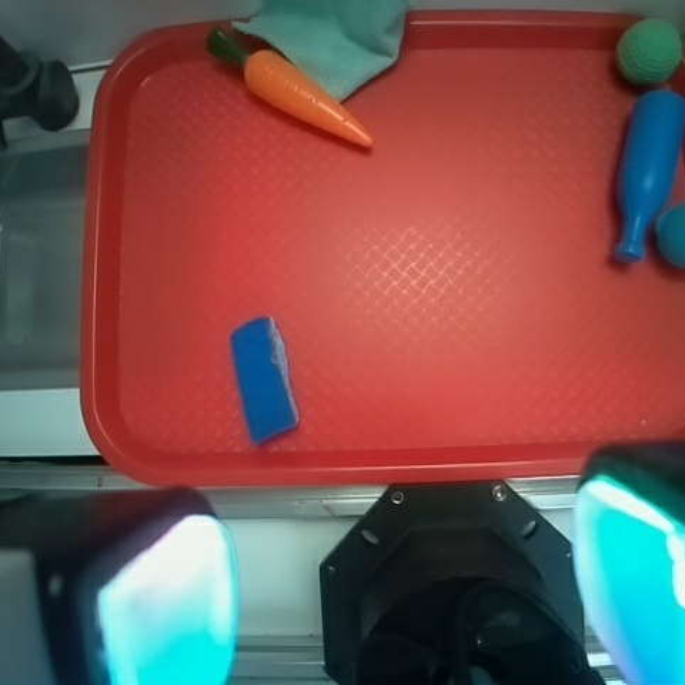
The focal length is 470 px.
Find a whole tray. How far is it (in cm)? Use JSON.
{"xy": [403, 270], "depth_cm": 29.3}
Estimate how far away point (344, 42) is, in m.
0.29
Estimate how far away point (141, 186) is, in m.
0.29
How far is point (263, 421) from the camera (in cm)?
26.9
